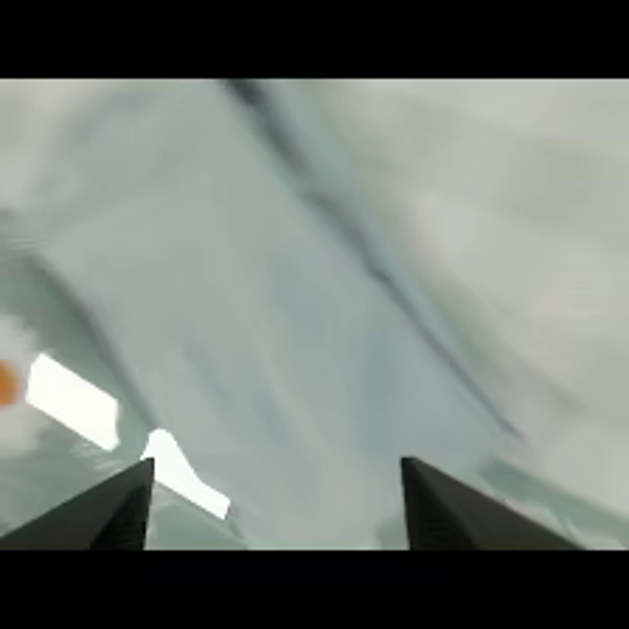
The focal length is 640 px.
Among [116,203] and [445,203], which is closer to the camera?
[445,203]

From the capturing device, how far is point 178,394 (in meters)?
0.457

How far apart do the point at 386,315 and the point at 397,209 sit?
58mm

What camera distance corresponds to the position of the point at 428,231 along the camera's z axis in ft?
1.096

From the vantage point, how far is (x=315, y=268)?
0.375 metres

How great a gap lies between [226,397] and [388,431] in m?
0.118

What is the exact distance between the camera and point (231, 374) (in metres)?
0.426

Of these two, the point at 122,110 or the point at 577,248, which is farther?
the point at 122,110

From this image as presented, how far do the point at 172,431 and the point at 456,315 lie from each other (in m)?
0.228

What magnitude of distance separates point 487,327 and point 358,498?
0.134 metres

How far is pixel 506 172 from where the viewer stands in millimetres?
310

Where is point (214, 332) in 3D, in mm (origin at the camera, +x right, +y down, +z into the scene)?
(-39, -11, 427)

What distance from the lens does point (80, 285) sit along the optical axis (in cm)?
49.4

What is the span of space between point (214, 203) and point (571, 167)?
20.6cm

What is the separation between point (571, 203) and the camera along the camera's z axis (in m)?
0.297

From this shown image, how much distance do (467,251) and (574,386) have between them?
0.274 ft

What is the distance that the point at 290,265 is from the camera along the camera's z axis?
1.262ft

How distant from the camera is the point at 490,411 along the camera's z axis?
33.7 centimetres

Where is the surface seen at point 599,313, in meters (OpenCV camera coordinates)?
(0.151, -0.017, 0.298)

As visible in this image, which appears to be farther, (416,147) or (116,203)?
(116,203)

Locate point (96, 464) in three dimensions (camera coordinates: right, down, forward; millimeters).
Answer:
(-142, 93, 520)
